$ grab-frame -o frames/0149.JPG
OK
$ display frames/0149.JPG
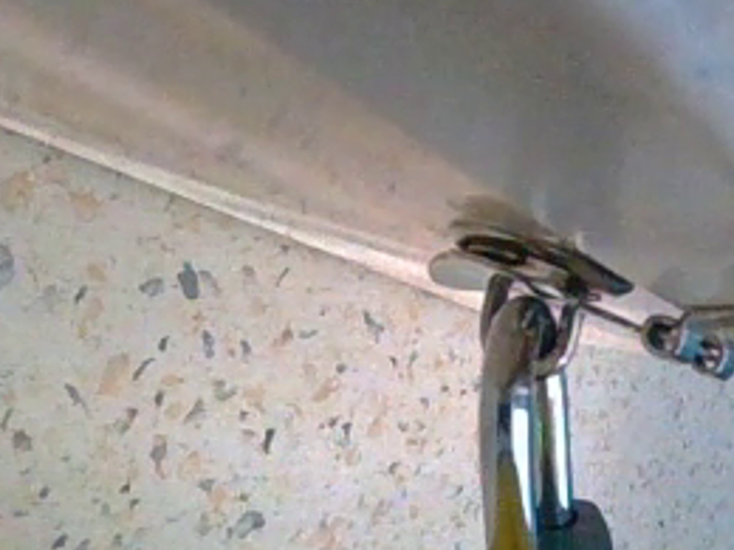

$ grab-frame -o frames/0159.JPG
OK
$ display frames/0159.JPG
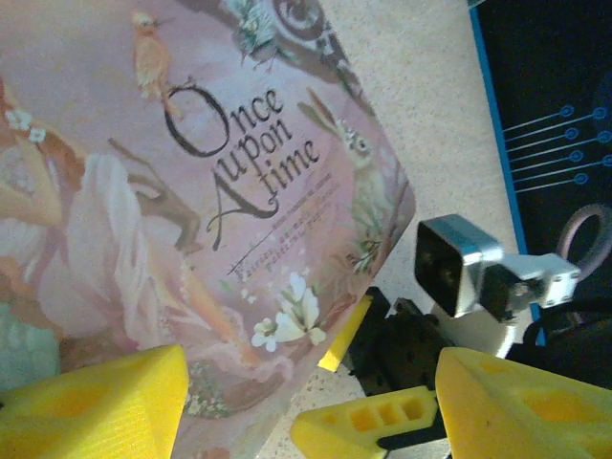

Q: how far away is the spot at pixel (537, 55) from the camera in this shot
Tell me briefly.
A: Roughly 24.1in.
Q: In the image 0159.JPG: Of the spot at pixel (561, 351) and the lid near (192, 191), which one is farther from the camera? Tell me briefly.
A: The spot at pixel (561, 351) lies farther out.
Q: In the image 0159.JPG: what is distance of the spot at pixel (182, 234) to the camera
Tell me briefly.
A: The camera is 5.0in from the spot at pixel (182, 234).
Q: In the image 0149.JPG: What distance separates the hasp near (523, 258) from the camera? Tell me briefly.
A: The camera is 3.5in from the hasp near (523, 258).
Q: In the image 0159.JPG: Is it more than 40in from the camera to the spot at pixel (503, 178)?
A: no
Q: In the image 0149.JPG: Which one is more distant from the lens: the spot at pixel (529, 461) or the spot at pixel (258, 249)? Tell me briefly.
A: The spot at pixel (258, 249) is more distant.
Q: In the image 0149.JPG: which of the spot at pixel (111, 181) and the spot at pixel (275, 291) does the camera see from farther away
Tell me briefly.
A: The spot at pixel (275, 291) sits farther back.
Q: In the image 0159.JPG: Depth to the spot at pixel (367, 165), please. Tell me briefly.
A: Around 8.0in.
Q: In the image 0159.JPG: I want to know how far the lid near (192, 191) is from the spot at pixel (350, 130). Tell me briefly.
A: Somewhere around 4.0in.
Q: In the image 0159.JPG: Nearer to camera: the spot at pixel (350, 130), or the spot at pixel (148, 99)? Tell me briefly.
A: Pretty sure it's the spot at pixel (148, 99).
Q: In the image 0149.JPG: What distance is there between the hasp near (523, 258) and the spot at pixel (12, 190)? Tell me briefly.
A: Best guess: 2.4in.
